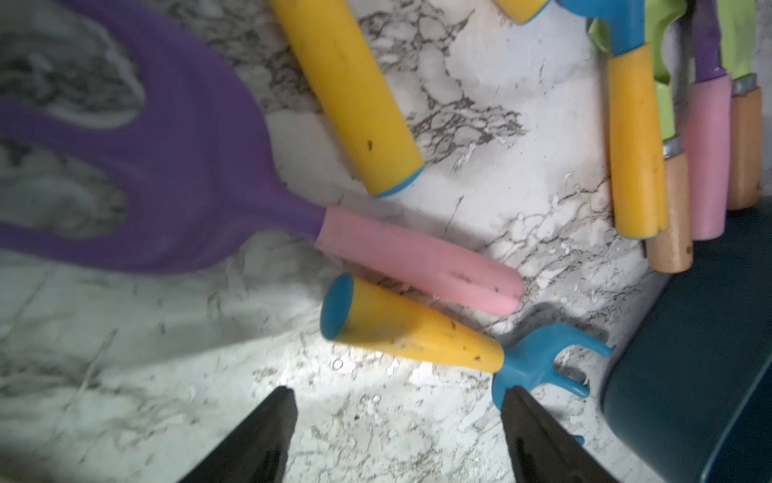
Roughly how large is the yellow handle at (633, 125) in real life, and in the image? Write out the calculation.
Actual size: about 9.7 cm
Edge pixels: (627, 52), (643, 238)
Size in pixels = sqrt((643 - 627)^2 + (238 - 52)^2) = 187 px
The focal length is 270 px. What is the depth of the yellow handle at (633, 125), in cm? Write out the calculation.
Depth = focal length * actual size / size in pixels = 270 * 9.7 / 187 = 14.0 cm
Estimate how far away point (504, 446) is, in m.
0.186
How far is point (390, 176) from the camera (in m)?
0.095
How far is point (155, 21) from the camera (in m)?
0.065
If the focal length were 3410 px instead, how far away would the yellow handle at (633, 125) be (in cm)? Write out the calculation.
Depth = focal length * actual size / size in pixels = 3410 * 9.7 / 187 = 176.9 cm
